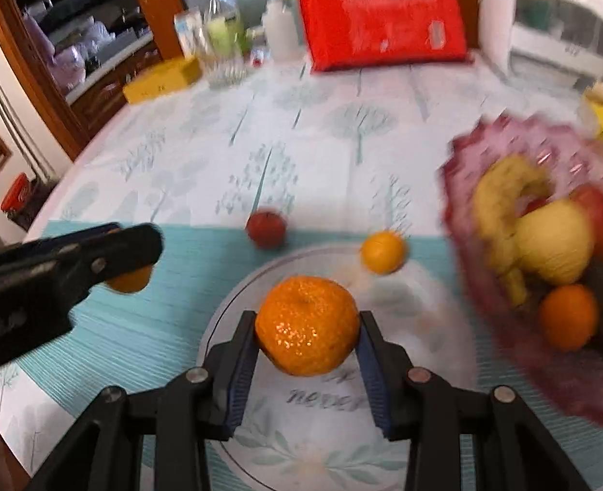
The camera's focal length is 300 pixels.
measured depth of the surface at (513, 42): 28.5 cm
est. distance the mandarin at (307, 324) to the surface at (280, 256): 15.2 cm
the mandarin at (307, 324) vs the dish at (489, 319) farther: the dish
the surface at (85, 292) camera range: 7.8 cm
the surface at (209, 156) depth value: 35.2 cm
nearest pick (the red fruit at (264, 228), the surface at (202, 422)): the surface at (202, 422)
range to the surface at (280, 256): 24.9 cm
